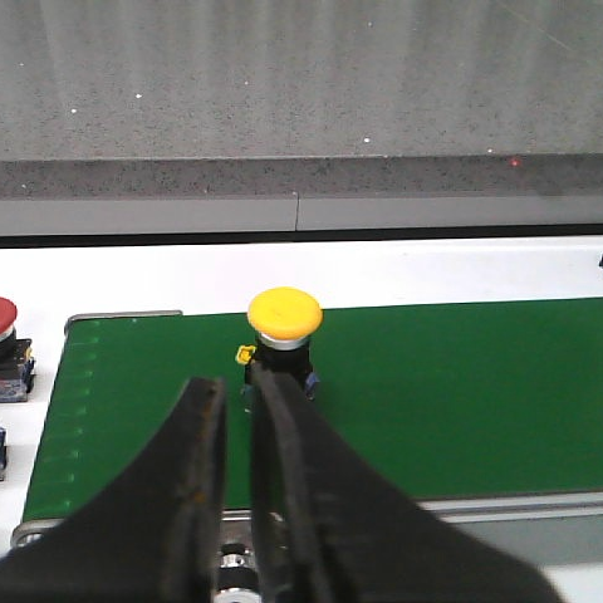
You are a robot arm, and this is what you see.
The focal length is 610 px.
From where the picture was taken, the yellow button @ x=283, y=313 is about 13 inches away.
